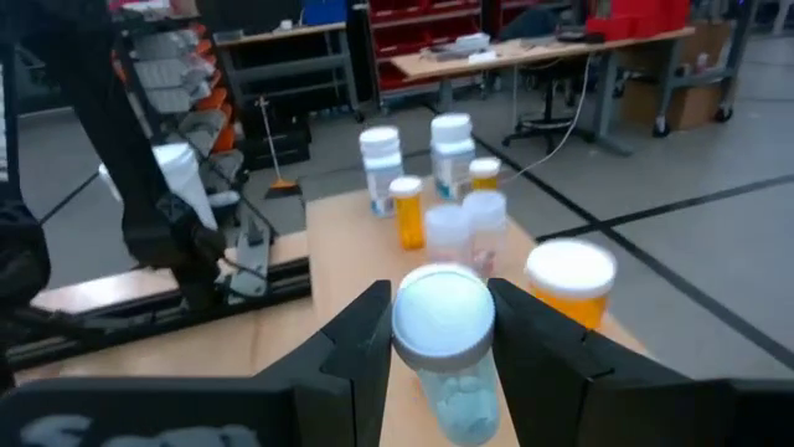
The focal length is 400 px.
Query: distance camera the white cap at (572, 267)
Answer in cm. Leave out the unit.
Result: 21.4
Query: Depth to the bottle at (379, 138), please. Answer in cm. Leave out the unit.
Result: 39.2
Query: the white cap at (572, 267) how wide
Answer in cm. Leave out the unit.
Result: 4.5
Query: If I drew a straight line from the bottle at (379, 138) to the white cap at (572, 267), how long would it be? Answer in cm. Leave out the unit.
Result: 23.6
